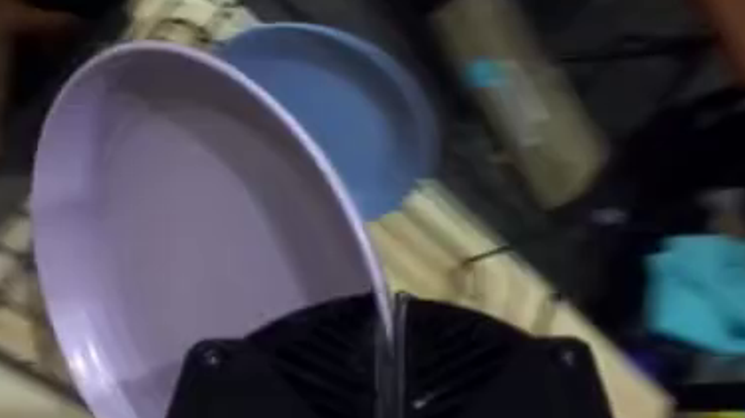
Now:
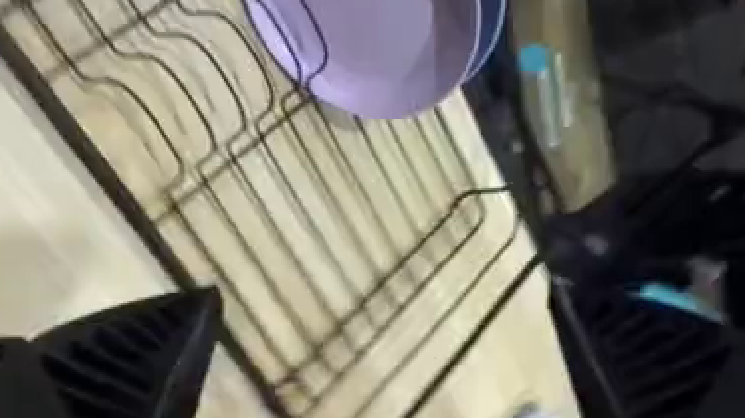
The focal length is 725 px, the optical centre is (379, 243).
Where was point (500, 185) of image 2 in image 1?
[489, 247]
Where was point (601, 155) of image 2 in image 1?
[583, 136]
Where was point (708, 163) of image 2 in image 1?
[688, 90]
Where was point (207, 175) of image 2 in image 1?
hidden
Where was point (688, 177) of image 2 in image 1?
[675, 110]
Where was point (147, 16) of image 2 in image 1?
hidden
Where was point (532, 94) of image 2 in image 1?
[493, 103]
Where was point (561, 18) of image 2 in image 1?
[493, 24]
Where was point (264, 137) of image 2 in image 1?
hidden
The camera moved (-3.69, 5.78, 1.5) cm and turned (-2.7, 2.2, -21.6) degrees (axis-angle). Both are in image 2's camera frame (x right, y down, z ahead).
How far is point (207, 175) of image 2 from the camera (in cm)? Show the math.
In image 1: hidden, so can't triangulate
Estimated depth ≈ 51.5 cm
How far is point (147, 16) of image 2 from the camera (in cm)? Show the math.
In image 1: hidden, so can't triangulate
Estimated depth ≈ 47.9 cm
